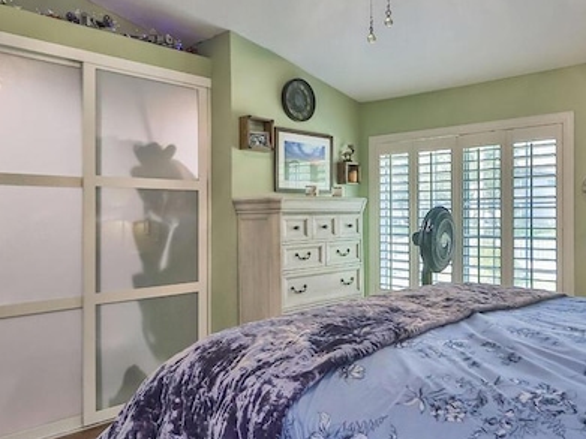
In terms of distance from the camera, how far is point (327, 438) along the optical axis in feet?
3.63

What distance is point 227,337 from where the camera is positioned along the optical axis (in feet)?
5.25

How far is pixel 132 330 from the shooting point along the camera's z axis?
3.50 metres

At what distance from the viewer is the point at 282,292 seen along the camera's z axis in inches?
138

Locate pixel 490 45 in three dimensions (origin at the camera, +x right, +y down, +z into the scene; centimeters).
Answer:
(130, -114, 347)

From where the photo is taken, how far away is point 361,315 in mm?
1768

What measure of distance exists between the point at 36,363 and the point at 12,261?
0.59m

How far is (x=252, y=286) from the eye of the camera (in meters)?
3.65

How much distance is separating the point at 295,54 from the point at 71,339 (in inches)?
96.3

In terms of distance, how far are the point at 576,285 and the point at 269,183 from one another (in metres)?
2.27

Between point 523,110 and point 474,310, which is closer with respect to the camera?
point 474,310

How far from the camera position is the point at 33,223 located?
3111 millimetres

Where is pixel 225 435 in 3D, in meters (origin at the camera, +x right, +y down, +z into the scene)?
(-0.16, 0.51, 1.24)

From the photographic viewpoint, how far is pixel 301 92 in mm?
4188

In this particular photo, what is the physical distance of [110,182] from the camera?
3.39 m

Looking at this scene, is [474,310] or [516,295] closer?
[474,310]

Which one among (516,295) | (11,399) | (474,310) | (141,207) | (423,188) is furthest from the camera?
(423,188)

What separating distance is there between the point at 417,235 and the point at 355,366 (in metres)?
2.20

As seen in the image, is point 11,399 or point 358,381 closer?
point 358,381

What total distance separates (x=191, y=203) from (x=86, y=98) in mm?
916

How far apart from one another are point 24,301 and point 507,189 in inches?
124

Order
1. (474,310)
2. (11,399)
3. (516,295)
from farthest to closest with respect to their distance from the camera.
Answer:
(11,399) > (516,295) > (474,310)

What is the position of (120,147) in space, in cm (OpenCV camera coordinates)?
(-105, -43, 346)
